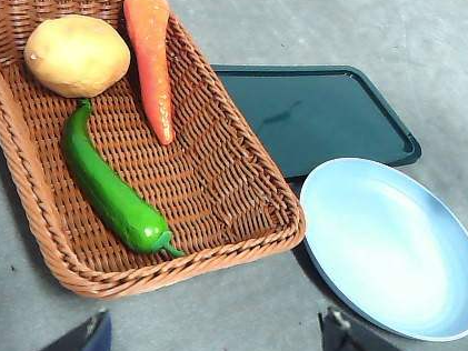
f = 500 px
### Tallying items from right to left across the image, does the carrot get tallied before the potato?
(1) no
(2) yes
2

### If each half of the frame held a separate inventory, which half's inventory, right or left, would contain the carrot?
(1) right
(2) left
2

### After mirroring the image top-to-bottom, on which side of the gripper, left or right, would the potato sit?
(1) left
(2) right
1

